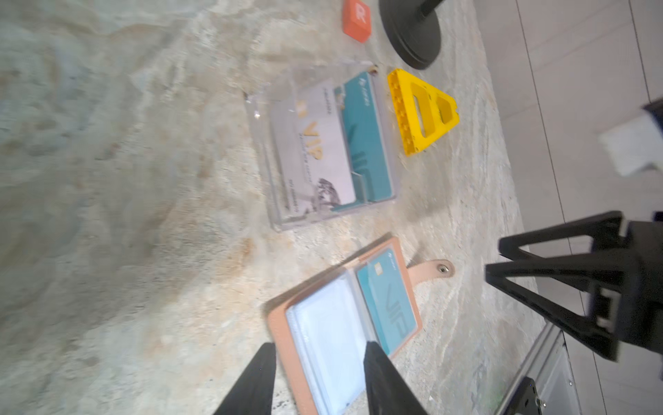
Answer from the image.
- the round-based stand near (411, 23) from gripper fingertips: 15.4 inches
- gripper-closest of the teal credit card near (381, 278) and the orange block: the teal credit card
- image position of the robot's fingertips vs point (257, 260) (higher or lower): lower
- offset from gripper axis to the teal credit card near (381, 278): 2.6 inches right, 2.8 inches down
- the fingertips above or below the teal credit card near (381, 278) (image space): below
